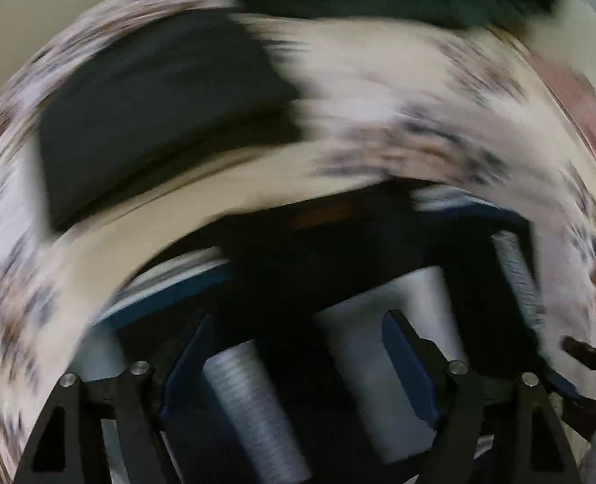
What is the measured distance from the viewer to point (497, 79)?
1.034 feet

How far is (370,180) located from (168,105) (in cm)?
20.7

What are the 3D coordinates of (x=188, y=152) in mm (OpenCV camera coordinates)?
(-103, -83, 228)

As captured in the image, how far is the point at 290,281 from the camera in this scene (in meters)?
0.20

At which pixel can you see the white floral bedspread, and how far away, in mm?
[383, 106], 282 mm

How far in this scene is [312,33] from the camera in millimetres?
332

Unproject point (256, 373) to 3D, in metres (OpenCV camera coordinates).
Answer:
(-0.030, 0.095, 0.176)

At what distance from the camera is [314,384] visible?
174 millimetres

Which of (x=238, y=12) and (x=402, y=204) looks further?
(x=238, y=12)

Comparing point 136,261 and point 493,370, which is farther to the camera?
point 136,261

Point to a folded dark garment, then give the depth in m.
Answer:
(161, 114), 0.206 m

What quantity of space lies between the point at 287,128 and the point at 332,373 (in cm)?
23.6

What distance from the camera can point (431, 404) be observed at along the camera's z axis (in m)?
0.06

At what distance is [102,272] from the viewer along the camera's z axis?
22.7cm

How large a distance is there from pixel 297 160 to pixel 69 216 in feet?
0.82

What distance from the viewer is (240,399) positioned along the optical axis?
16.9cm

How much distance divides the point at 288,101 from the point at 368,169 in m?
0.10

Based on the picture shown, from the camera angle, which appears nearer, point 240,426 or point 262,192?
point 240,426

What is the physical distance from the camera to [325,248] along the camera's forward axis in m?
0.21
